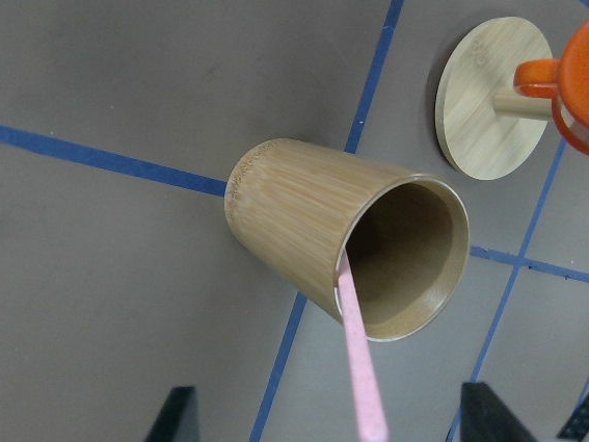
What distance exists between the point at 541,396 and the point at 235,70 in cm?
52.4

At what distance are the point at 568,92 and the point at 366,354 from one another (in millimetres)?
181

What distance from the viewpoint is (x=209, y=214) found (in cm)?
30.6

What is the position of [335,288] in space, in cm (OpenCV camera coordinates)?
(1.7, 2.9, 20.5)

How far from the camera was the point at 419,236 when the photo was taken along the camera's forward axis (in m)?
0.263

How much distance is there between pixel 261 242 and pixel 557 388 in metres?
0.498

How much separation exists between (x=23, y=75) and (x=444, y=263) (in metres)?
0.232

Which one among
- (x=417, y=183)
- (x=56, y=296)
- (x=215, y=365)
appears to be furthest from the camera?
(x=215, y=365)

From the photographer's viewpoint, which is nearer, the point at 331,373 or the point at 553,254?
the point at 331,373

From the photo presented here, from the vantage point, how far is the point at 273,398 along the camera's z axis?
1.226 ft

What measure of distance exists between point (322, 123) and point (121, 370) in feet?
0.685

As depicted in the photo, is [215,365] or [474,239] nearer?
[215,365]

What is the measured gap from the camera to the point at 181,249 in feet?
0.995

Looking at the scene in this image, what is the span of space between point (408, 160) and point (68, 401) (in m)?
0.288

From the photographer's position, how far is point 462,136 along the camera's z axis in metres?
0.377

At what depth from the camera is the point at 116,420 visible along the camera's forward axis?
1.034ft

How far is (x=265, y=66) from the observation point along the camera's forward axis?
29.7cm

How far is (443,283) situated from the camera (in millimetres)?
245

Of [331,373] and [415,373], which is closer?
[331,373]

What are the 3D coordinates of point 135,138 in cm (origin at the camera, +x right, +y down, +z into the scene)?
(-9.0, -4.7, 27.2)

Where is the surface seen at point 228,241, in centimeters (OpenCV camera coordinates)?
(-4.4, 1.4, 31.8)

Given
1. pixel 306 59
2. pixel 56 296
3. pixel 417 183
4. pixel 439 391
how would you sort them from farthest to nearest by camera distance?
pixel 439 391 → pixel 306 59 → pixel 56 296 → pixel 417 183

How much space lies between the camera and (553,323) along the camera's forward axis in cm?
53.5
